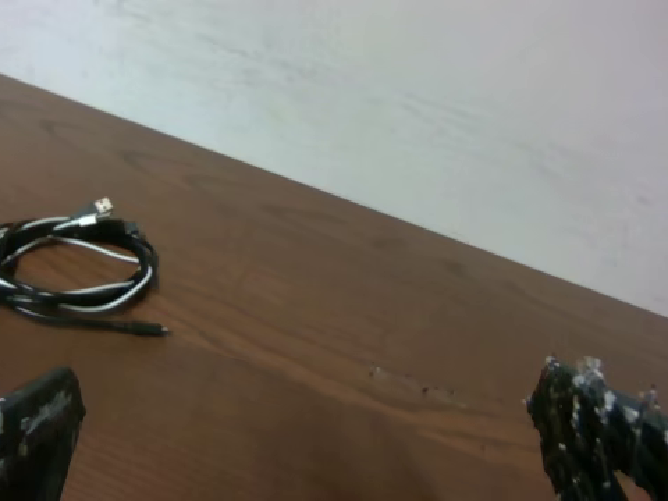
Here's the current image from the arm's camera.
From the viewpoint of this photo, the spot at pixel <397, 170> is 0.60 m away.
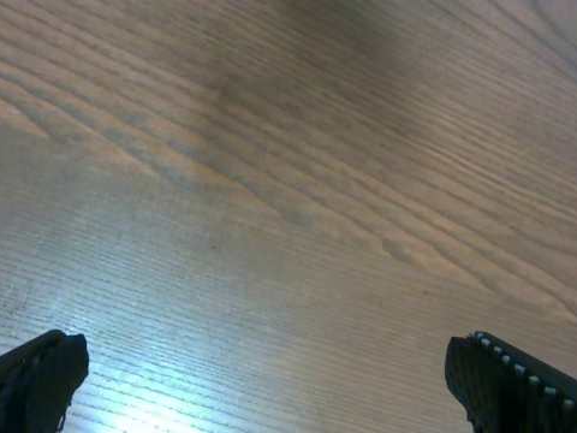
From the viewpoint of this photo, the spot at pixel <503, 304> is 0.32 m away.
